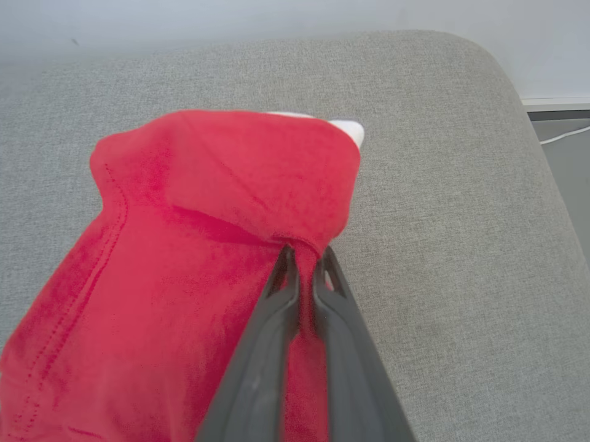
the spot at pixel x=104, y=357 range from camera (millimetres) ... 140
the spot at pixel x=392, y=196 or the spot at pixel x=134, y=74 farther away ... spot at pixel x=134, y=74
closer to camera (the spot at pixel x=184, y=83 vs the spot at pixel x=244, y=256) ... spot at pixel x=244, y=256
closer to viewer the spot at pixel x=489, y=126 vs the spot at pixel x=509, y=326 ... spot at pixel x=509, y=326
line length the spot at pixel x=104, y=357 to the spot at pixel x=134, y=74 (millimetres) ... 219
